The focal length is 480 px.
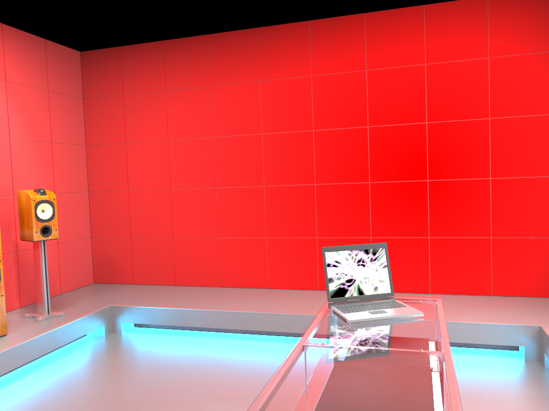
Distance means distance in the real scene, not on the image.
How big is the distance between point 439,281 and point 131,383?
2.64 m

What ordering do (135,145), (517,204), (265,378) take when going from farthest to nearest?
(135,145), (517,204), (265,378)

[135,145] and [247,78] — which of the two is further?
[135,145]

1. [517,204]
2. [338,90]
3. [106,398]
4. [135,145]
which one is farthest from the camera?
[135,145]

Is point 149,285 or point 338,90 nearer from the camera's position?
point 338,90

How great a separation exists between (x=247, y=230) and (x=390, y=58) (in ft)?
6.74

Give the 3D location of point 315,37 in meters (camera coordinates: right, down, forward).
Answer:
(0.37, -1.53, 4.33)

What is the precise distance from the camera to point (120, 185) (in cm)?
503

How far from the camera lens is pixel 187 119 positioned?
187 inches

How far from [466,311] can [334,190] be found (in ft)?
4.97

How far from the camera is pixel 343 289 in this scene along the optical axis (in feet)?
7.39

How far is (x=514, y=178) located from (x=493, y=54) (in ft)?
3.40

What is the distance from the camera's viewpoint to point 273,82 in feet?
14.7

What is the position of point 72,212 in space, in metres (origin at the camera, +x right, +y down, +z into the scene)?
(-2.08, 0.07, 4.90)

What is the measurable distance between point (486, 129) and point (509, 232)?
2.89 ft

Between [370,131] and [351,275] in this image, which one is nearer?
[351,275]

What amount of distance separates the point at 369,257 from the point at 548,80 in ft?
8.60

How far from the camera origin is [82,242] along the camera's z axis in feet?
16.5

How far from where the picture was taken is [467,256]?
407 centimetres

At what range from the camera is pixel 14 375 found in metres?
3.34

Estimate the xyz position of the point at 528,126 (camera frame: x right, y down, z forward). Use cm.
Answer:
(207, -65, 388)

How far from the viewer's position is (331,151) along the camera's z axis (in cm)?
436

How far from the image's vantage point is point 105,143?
505cm
